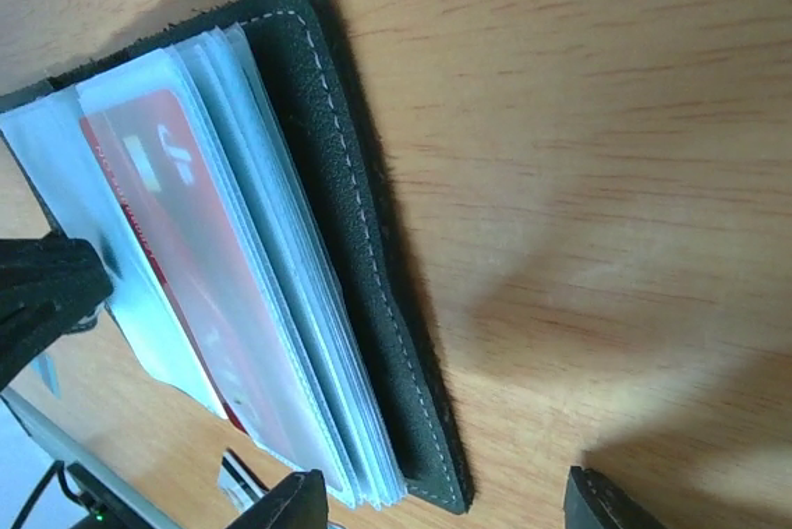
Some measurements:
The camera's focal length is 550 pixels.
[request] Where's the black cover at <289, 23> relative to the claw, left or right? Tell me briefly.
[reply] Left, I think.
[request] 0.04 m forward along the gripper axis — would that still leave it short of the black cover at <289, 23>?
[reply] No
